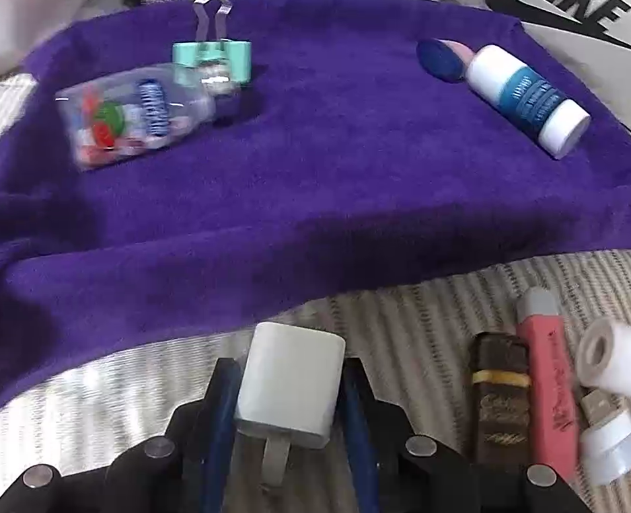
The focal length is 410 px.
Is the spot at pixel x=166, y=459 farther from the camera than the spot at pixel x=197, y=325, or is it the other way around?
the spot at pixel x=197, y=325
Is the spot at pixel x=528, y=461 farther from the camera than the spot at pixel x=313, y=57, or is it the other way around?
the spot at pixel x=313, y=57
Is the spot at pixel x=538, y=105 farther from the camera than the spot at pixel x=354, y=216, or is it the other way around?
the spot at pixel x=538, y=105
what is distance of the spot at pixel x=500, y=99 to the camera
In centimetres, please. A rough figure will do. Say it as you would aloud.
twenty-one centimetres
